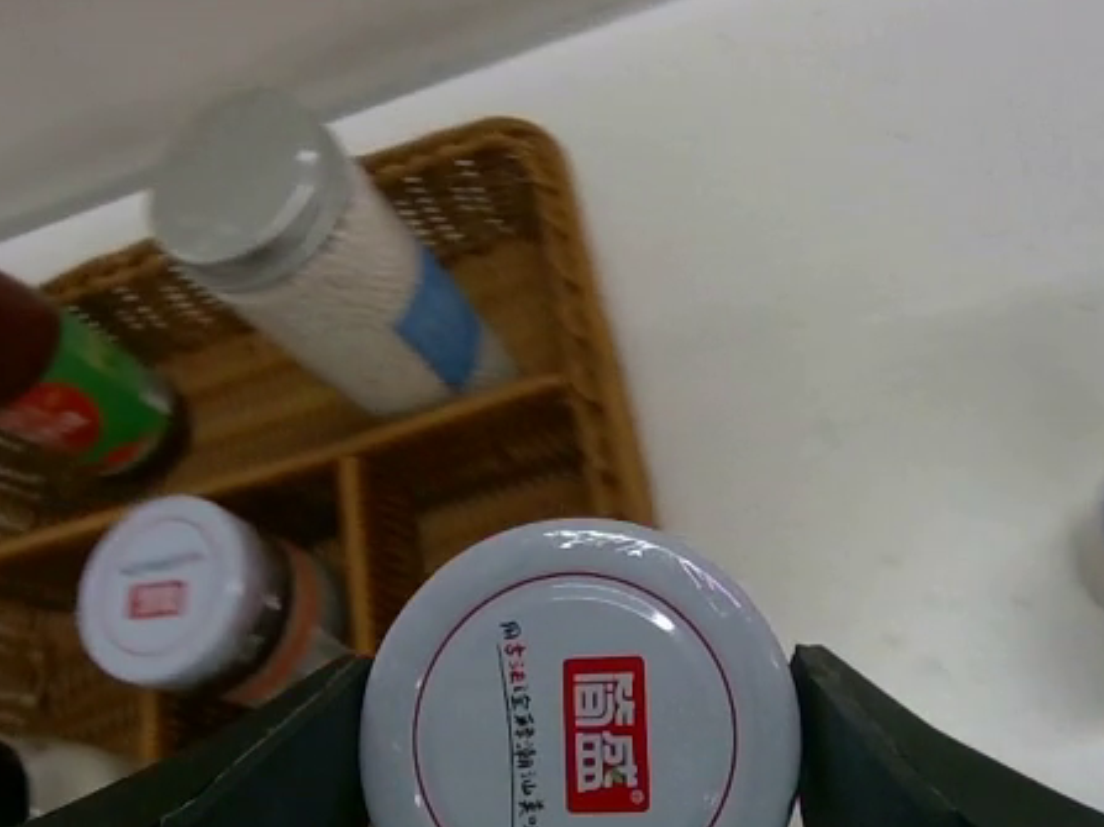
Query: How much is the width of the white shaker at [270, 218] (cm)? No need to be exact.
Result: About 5 centimetres across.
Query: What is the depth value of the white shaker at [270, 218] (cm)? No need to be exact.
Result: Around 26 centimetres.
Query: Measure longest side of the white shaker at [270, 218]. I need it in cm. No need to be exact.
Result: I'd guess 12 centimetres.
